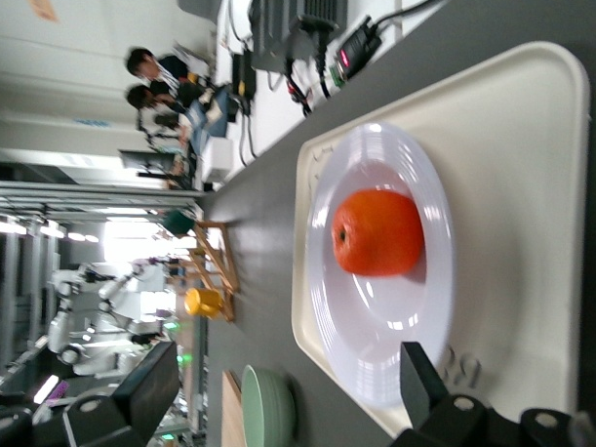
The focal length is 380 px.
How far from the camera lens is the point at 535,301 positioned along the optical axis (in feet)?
0.646

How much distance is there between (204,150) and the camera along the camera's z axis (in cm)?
122.5

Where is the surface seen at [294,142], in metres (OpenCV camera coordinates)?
(-0.006, -0.124, 0.582)

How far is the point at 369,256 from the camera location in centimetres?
27.4

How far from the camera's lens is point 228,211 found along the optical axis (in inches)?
42.77

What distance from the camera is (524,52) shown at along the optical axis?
201 mm

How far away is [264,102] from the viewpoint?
2.619ft

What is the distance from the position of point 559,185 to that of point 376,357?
19.7cm

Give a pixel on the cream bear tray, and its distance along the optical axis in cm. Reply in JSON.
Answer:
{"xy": [518, 230], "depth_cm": 20.8}

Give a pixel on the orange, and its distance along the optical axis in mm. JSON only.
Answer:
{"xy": [380, 230], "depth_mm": 268}

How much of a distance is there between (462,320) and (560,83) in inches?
5.90

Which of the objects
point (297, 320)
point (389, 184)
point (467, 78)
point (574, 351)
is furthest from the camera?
point (297, 320)

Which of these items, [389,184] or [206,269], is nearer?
[389,184]

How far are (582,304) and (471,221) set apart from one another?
8.0cm

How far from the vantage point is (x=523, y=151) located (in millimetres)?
207

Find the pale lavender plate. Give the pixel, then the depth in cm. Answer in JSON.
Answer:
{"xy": [377, 326], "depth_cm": 34.2}

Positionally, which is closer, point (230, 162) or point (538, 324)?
point (538, 324)

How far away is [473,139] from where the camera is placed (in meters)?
0.242

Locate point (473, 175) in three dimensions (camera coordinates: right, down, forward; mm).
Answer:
(114, -31, 242)

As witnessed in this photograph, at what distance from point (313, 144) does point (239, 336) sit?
22.74 inches
